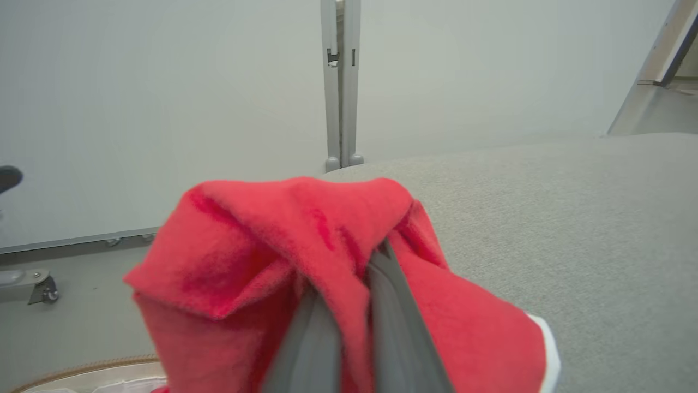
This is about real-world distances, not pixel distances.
distance from the spot at (x=125, y=188) to the spot at (x=308, y=168) is roughly 0.485 meters
The spot at (x=304, y=126) sits 0.689 meters from the camera.
From the spot at (x=304, y=126) to the spot at (x=609, y=120) it is 0.992 meters.
The spot at (x=581, y=82) sits 0.732 meters from the camera.
The distance separating the spot at (x=581, y=82) and the spot at (x=142, y=51) is roughly 1.123 meters.
